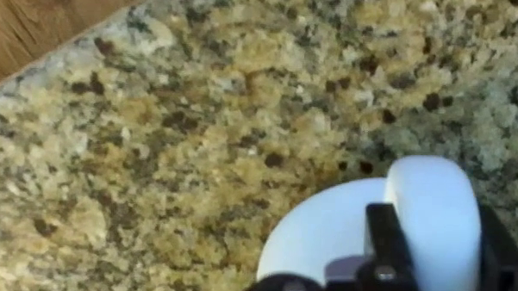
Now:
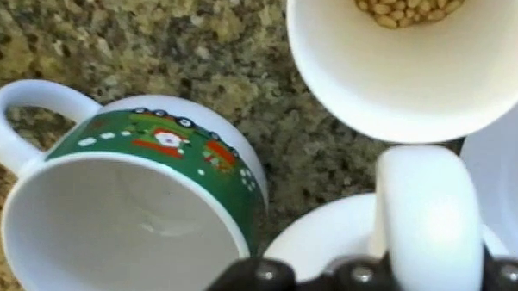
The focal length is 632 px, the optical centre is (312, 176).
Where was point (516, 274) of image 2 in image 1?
on the gripper
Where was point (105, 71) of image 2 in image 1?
out of view
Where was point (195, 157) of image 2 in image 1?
out of view
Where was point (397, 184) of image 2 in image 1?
moved
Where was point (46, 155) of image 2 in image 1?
out of view
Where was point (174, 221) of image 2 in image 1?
out of view
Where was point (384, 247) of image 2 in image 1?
moved
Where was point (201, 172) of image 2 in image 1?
out of view
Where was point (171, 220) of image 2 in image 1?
out of view
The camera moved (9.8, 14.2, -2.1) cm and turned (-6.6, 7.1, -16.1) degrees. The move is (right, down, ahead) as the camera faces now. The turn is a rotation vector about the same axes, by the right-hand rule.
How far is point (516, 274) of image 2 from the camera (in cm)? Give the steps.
In image 1: it moves with the camera, so can't triangulate
Depth by eye ≈ 12.8 cm
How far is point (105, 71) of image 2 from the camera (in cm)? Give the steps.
In image 1: out of view, so can't triangulate
Depth by eye ≈ 34.1 cm
